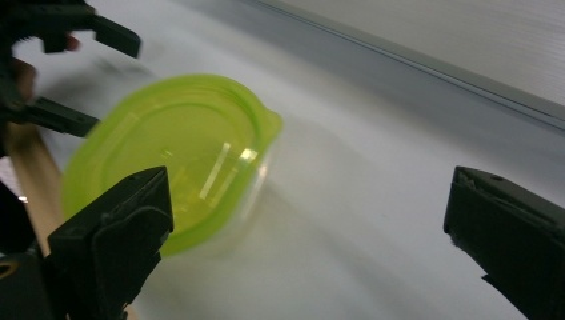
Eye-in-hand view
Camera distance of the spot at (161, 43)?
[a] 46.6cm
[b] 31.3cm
[b]
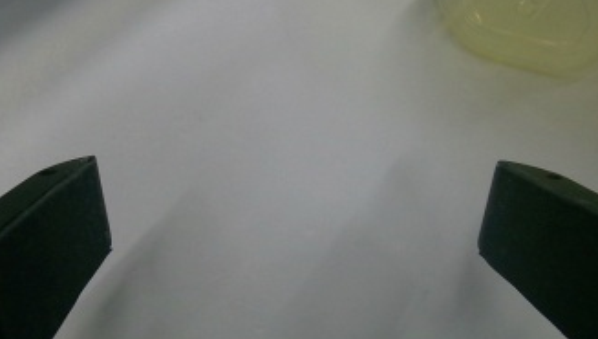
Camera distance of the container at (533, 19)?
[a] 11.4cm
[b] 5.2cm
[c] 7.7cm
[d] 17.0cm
[d]
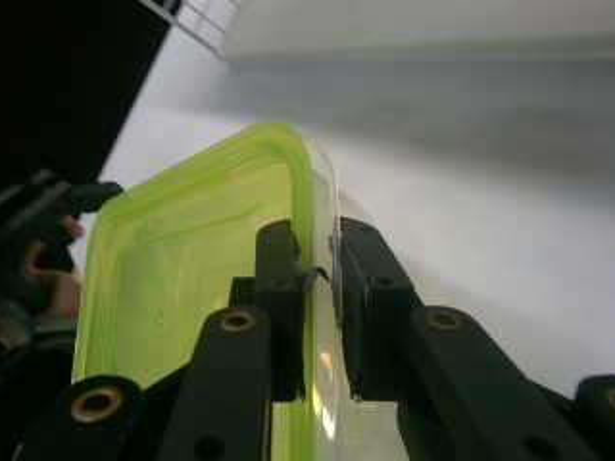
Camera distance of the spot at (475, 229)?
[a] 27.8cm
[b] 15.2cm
[b]
